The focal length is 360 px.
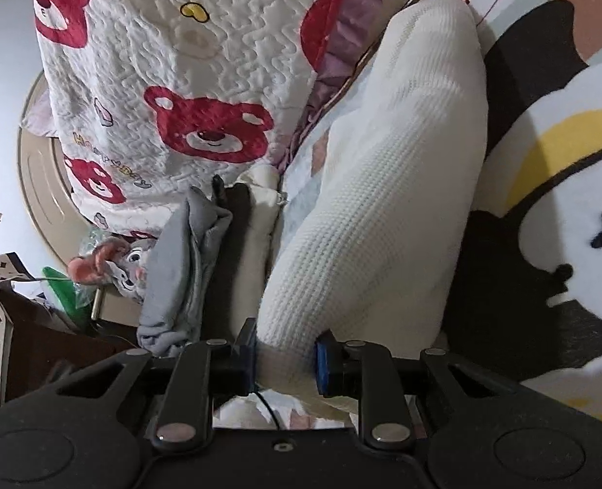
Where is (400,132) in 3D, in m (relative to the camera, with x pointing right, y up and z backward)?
(0.047, 0.052, -0.163)

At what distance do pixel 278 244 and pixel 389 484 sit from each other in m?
0.586

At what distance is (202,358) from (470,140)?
183 millimetres

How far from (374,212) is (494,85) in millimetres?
185

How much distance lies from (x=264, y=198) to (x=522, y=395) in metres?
0.608

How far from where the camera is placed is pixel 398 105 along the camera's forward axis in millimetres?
191

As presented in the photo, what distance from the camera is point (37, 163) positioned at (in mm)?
1292

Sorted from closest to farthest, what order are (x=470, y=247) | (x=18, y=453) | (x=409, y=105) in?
(x=18, y=453) → (x=409, y=105) → (x=470, y=247)

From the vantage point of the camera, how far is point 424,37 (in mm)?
227

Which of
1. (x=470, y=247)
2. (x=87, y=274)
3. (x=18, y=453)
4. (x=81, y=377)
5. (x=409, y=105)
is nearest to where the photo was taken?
(x=18, y=453)

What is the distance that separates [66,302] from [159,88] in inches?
31.94

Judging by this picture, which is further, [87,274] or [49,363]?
[87,274]

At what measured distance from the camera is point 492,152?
224 millimetres

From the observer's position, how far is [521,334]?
174mm

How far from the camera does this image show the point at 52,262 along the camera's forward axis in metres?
1.284

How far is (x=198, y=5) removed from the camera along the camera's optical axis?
1.335 ft

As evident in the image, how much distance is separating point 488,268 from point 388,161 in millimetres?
113

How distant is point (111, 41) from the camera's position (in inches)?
18.21

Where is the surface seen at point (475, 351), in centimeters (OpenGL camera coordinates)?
(10.9, -6.5, -20.2)

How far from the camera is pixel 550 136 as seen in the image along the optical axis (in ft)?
0.589

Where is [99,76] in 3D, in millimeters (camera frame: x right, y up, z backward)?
(-364, 309, -543)

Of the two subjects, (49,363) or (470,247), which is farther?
(49,363)
